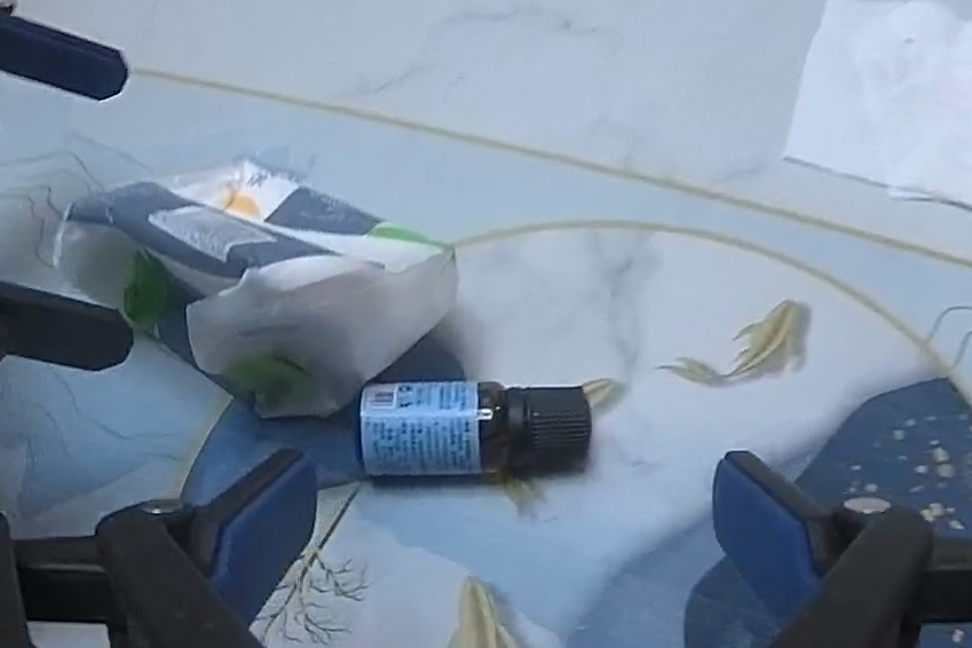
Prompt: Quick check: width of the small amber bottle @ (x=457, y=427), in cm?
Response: That'd be about 2.3 centimetres.

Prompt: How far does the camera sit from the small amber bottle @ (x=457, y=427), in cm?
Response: Close to 21.6 centimetres.

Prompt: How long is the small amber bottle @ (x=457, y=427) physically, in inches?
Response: 2.4 inches, roughly.

